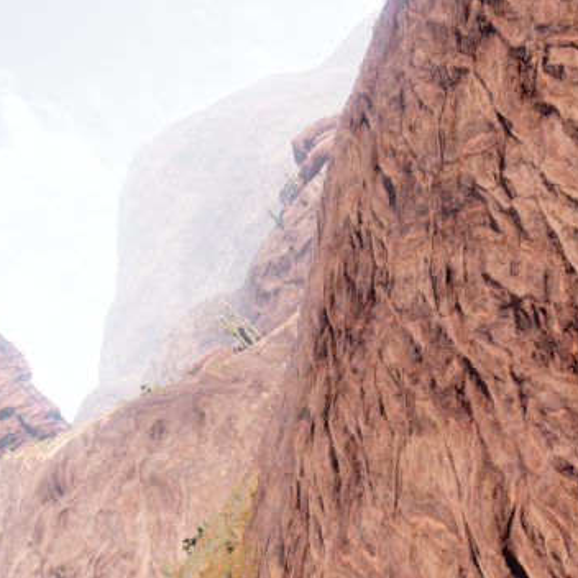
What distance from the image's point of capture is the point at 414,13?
7.47 m

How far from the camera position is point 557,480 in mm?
3464

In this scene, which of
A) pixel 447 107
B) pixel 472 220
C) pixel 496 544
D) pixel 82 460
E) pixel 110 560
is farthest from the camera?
pixel 82 460

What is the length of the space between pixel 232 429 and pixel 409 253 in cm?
2105

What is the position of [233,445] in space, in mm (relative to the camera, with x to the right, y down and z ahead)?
(-2419, 7324, 24291)

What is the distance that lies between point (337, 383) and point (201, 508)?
17503mm

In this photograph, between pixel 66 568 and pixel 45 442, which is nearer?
pixel 66 568

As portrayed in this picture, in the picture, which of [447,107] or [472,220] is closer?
[472,220]

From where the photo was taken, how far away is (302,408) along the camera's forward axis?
25.5ft

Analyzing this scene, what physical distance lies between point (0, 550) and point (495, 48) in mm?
31786

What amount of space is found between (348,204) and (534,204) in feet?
14.0

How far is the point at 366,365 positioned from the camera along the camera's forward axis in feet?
20.8

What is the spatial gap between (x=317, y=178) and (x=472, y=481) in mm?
51781

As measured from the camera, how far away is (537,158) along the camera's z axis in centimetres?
464

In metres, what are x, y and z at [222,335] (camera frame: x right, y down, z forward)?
(-7.85, 6.23, 68.00)

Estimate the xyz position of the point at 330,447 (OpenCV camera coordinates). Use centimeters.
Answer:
(54, 200, 640)

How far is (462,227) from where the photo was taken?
17.8ft

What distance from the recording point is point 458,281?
522 cm

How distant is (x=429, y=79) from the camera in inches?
268

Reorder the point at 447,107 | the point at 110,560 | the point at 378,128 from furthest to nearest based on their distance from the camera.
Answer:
the point at 110,560
the point at 378,128
the point at 447,107

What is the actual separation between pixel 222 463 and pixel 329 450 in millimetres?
18411

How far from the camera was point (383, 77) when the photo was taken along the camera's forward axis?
823 cm
